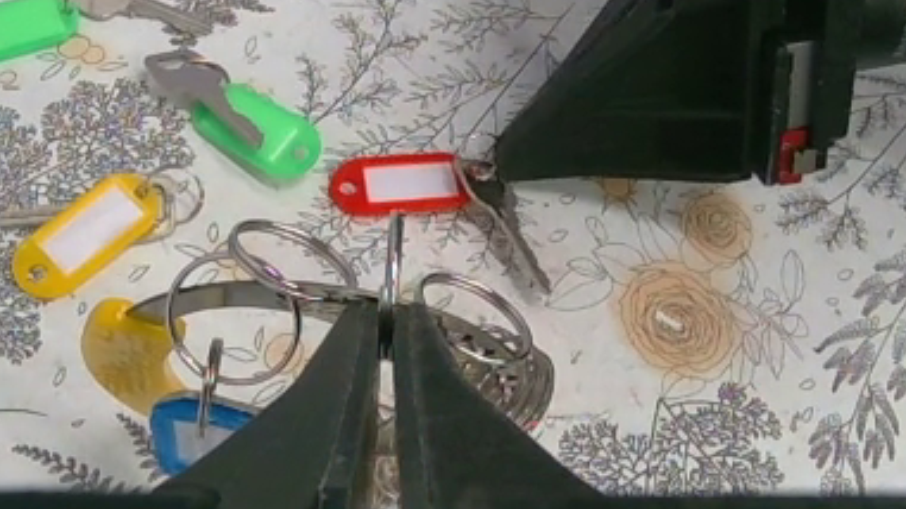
1. To list the red-tagged key at (412,181) after the yellow tag at (122,205) when naming things across the image from one edge to the other, which edge, right or left, do you begin at?
left
2. If a push sent the yellow tag at (122,205) sliding away from the red-tagged key at (412,181), which direction would it head from the camera's viewpoint, right or left?
left
3. A card covers exactly one half of the image, left or right. Which half must it be if the blue tag at (174,417) is showing?
right
